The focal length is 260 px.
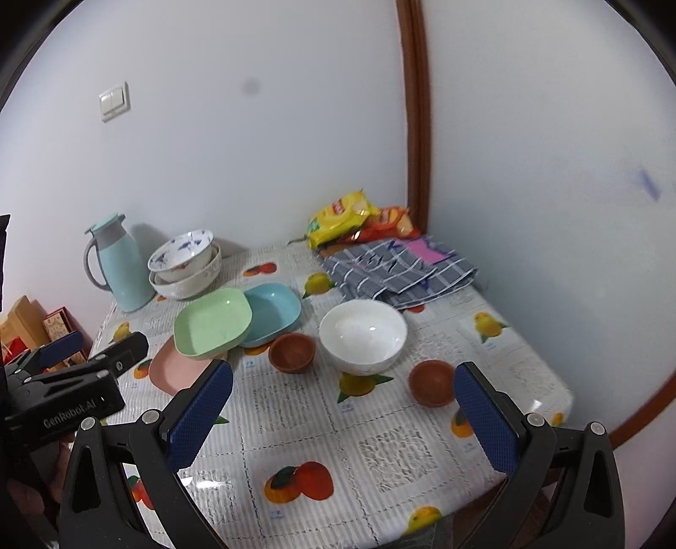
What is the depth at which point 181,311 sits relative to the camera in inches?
15.79

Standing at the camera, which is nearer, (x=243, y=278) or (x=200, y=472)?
(x=200, y=472)

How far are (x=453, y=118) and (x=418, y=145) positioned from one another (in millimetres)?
152

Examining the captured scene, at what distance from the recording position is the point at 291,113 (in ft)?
1.75

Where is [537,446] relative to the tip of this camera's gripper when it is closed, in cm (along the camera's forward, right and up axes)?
(-7.9, 5.7, -1.1)

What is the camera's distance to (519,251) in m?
0.47

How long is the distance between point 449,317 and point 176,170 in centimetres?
69.9

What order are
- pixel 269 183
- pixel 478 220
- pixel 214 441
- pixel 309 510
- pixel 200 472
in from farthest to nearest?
pixel 269 183 > pixel 478 220 > pixel 214 441 > pixel 200 472 > pixel 309 510

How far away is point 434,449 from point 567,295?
38.1 centimetres

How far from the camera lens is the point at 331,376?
0.36 m

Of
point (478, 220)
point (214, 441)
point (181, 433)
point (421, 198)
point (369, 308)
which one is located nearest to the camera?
point (181, 433)

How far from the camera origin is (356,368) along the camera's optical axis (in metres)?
0.32

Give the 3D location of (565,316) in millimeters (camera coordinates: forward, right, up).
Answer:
(371, 439, -57)

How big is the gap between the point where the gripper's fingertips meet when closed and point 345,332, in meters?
0.27

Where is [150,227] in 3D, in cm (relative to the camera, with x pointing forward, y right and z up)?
(54.4, -51.7, 16.1)

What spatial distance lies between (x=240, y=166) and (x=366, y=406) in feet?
1.96

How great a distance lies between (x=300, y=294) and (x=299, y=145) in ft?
1.26

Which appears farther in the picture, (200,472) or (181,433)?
(200,472)

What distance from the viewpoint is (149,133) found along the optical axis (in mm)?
414

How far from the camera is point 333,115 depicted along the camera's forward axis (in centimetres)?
57.0

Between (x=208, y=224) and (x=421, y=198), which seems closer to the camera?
(x=208, y=224)

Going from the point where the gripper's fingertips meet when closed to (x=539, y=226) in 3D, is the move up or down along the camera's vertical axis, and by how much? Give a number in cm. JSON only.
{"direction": "up", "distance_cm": 15.6}

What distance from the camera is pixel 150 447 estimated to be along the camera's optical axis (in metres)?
0.05

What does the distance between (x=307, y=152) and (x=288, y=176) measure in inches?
3.17

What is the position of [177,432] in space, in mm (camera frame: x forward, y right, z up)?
(61, -53, -46)

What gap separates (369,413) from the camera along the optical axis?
0.31 m

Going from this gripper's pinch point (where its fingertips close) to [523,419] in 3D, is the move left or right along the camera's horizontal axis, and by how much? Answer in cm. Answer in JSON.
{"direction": "right", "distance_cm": 5.9}
